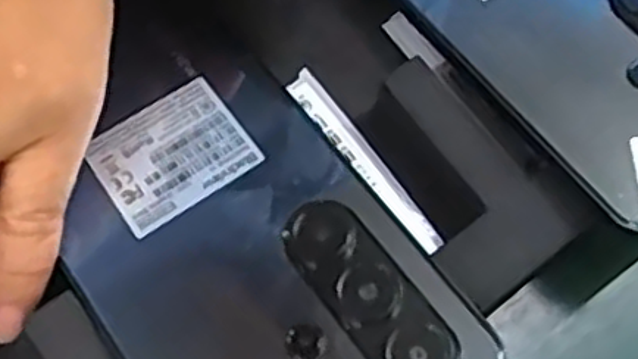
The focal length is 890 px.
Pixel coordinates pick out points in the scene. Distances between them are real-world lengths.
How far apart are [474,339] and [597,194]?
53mm

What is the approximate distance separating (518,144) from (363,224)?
57mm

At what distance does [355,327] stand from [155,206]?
0.211 feet

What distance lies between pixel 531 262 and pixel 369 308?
0.171ft

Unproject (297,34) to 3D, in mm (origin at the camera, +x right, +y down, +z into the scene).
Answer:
(-7, -47, 290)

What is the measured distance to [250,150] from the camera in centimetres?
25.2

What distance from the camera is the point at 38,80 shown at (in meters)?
0.222

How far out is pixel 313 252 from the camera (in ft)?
0.774

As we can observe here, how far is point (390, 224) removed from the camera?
23.9 centimetres

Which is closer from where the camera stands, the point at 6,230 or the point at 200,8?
the point at 6,230

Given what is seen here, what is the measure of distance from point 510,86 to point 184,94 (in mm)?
95

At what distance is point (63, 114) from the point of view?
22.8cm

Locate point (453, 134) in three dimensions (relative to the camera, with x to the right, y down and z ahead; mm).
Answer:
(39, -13, 257)

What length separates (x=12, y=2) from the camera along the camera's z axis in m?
0.217

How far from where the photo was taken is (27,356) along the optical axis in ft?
0.824

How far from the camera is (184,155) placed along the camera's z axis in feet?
0.829

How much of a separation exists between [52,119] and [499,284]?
0.127 m

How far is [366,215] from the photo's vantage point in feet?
0.788

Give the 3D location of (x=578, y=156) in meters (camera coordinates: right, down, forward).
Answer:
(0.072, -0.006, 0.242)
